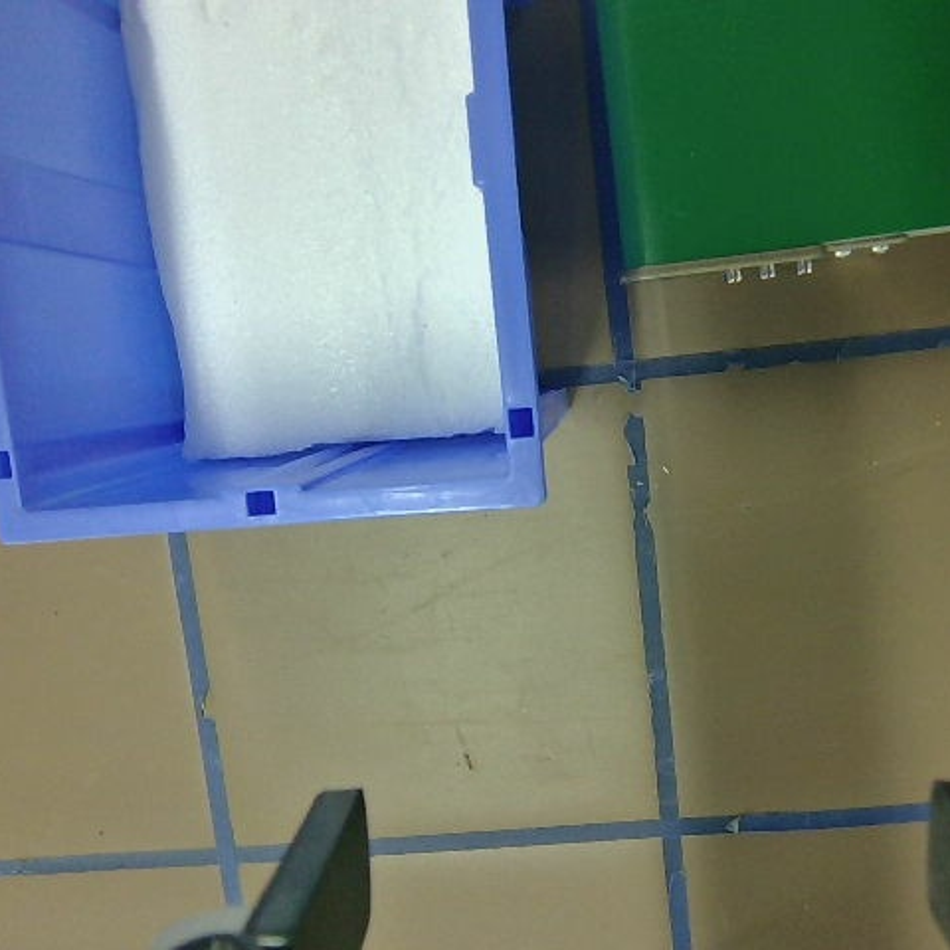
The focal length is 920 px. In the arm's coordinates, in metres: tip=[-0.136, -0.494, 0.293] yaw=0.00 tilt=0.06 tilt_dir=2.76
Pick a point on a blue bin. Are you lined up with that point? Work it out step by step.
Blue bin: pixel (70, 331)
Where the gripper would land: (632, 537)
Offset right in the image ≈ -0.222 m
Offset up in the image ≈ 0.101 m
Image right, in the arm's axes = (cos(yaw), sin(yaw)) = (cos(0.00), sin(0.00)) = (1.000, 0.000)
Image up, in the arm's axes = (-sin(yaw), cos(yaw)) = (0.000, 1.000)
Move = offset right × image right + offset up × image up = -0.222 × (1.000, 0.000) + 0.101 × (0.000, 1.000) = (-0.222, 0.101) m
Target = tip + move = (-0.136, -0.494) + (-0.222, 0.101) = (-0.358, -0.393) m
Length of the move = √((-0.222)² + 0.101²) = 0.244 m
Lined up (within 0.02 m)? 0.244 ≥ 0.02, so no
